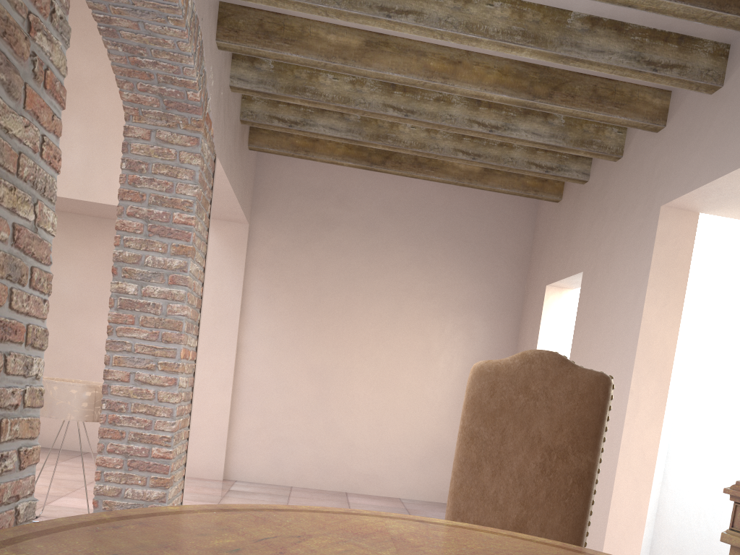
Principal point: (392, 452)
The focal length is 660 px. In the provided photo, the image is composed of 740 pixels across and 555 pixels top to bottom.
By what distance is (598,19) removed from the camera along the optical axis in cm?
311

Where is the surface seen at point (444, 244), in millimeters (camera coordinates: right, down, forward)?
(473, -1871, 5895)

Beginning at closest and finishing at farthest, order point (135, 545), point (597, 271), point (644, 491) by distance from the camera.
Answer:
point (135, 545) → point (644, 491) → point (597, 271)

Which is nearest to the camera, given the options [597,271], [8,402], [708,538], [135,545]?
[135,545]

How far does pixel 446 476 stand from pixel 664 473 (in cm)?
406

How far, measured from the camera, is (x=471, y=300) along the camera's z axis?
5.98 metres

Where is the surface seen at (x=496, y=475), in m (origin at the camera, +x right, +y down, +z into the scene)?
(0.34, 0.07, 2.13)

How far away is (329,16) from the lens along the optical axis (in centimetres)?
305

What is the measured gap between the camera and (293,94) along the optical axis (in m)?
4.00

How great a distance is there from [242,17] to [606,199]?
252 centimetres

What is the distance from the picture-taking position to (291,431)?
19.5ft

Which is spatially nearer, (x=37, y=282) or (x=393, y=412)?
(x=37, y=282)

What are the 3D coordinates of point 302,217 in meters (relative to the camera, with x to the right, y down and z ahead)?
(-0.78, -2.06, 5.73)

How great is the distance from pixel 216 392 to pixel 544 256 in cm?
307

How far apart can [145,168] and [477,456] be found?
247 cm

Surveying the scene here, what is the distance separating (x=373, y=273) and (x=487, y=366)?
3.92 m

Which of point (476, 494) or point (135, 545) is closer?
point (135, 545)

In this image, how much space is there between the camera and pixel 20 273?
1.57m

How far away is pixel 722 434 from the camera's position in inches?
300

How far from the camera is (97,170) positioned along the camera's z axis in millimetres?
5498

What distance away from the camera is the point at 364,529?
4.69 ft

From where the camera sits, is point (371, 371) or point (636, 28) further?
point (371, 371)

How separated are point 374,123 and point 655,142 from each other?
1886mm
